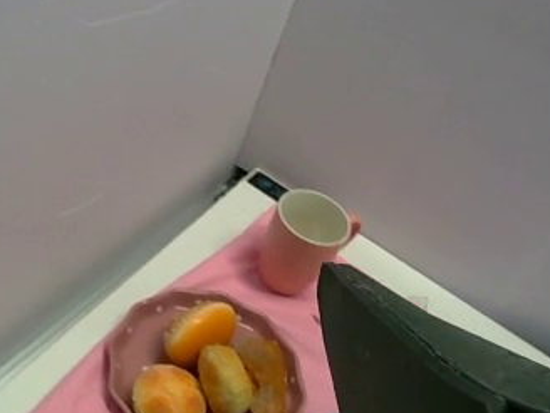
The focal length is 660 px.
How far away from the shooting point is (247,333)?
2.258 ft

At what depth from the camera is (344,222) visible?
74.2 centimetres

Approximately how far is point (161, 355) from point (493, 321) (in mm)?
441

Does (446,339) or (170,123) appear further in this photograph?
(170,123)

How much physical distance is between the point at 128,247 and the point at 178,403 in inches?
9.03

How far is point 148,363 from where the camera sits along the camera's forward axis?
62.5 cm

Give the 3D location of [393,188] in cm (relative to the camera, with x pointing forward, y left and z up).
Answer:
(84.6, -14.2, 2.2)

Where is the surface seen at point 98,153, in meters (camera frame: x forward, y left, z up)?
(0.561, 0.155, 0.046)

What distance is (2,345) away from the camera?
23.78 inches

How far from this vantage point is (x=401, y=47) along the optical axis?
0.753 metres

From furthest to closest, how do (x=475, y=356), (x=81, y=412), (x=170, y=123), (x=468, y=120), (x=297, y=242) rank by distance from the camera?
(x=468, y=120) > (x=297, y=242) > (x=170, y=123) > (x=81, y=412) > (x=475, y=356)

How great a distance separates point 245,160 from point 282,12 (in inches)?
9.03

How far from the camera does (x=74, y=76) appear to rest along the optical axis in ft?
1.528

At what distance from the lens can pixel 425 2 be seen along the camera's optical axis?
720 millimetres

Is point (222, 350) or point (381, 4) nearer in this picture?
point (222, 350)

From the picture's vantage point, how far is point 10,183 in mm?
469

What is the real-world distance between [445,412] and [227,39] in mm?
609

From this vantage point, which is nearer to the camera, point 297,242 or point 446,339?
point 446,339

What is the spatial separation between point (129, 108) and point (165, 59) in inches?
2.10

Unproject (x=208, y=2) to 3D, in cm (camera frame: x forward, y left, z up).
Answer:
(58.5, 5.9, 18.2)

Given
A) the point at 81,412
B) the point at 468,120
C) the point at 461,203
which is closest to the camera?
the point at 81,412

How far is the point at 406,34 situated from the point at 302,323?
33.4cm

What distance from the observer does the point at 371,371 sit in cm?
12.0
